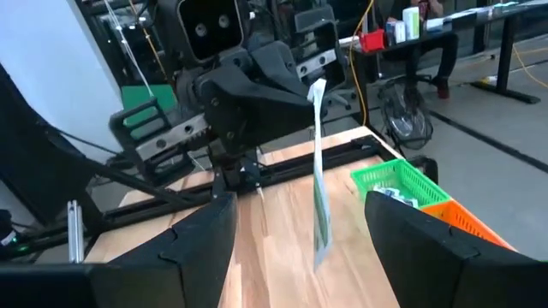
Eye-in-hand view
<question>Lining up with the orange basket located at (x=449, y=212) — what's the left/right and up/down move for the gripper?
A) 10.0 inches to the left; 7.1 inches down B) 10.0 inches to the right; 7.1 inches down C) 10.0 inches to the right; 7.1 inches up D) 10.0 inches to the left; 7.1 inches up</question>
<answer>B</answer>
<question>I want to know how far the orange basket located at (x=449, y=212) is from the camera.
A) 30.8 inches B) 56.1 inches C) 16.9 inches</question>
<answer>C</answer>
